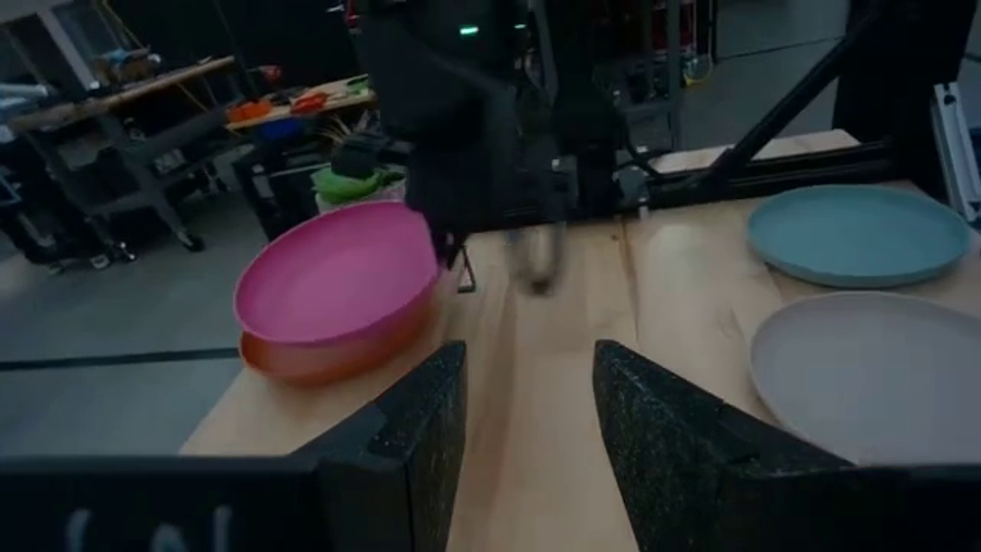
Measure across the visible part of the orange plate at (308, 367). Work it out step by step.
Real span ≈ 15.7 cm
Edge pixels: (248, 366), (422, 330)
Span in pixels = √((422 − 248)² + (366 − 330)²) = 178 px
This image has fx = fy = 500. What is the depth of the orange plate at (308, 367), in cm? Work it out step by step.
Depth = focal length × real span ÷ span in pixels = 500 × 15.7 ÷ 178 = 44.1 cm
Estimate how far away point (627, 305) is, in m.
0.502
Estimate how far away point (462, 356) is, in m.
0.100
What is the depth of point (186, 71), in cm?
335.7
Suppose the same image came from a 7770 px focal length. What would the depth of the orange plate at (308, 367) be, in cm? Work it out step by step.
Depth = focal length × real span ÷ span in pixels = 7770 × 15.7 ÷ 178 = 685.3 cm
